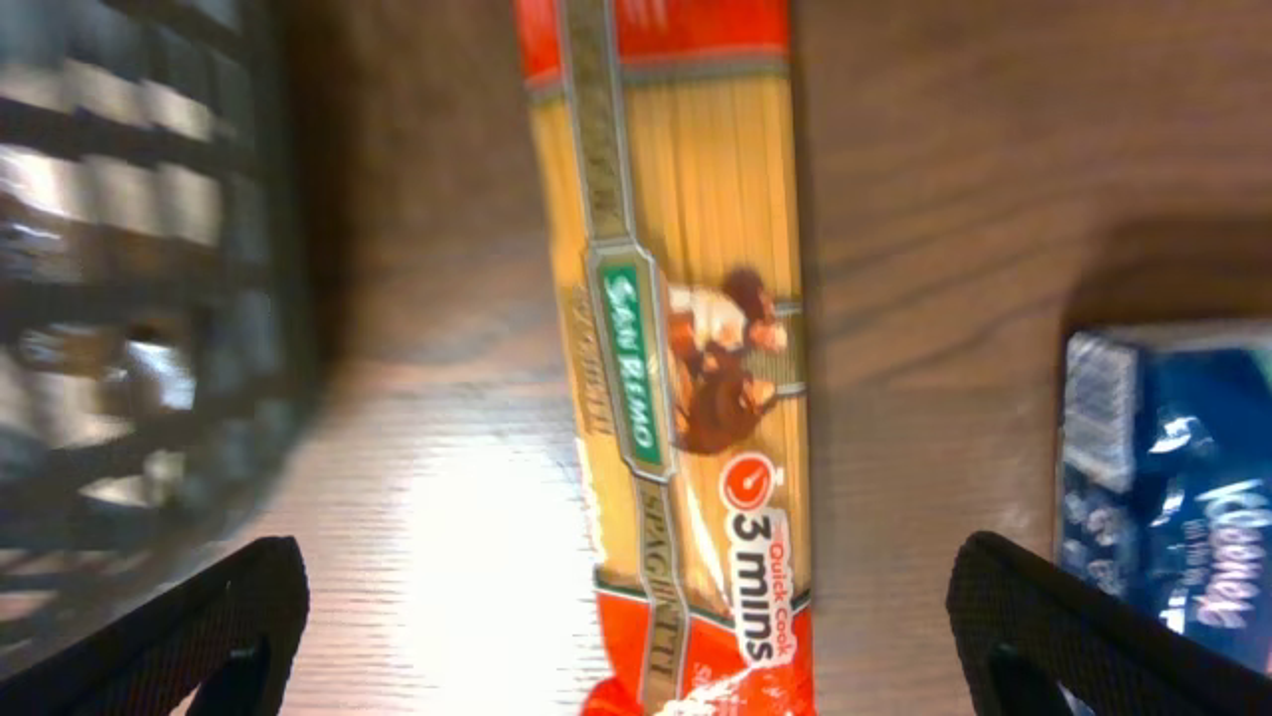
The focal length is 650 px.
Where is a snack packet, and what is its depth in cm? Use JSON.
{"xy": [656, 76], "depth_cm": 19.6}
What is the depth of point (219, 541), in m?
0.19
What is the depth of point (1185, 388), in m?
0.18
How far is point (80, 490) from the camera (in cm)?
13.7
